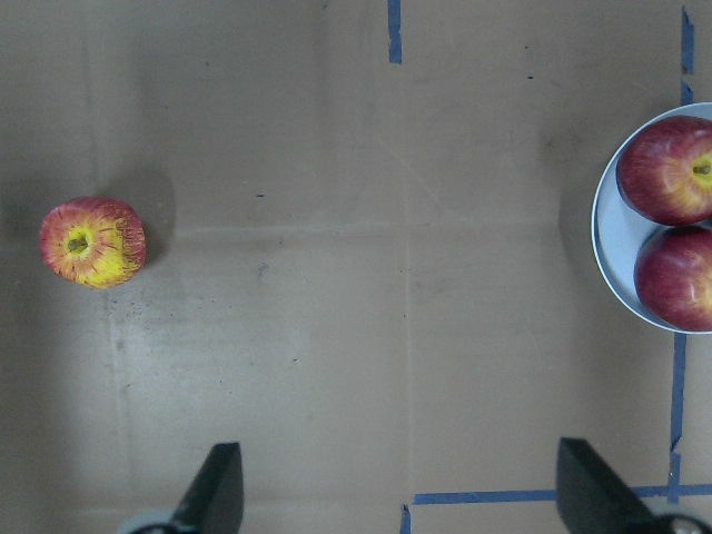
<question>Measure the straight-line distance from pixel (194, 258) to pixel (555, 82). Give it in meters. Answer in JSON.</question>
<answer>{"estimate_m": 0.327}</answer>
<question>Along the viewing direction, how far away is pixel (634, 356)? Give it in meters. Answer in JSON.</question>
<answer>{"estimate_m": 0.439}</answer>
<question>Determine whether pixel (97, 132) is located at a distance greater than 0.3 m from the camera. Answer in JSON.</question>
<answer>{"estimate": true}</answer>
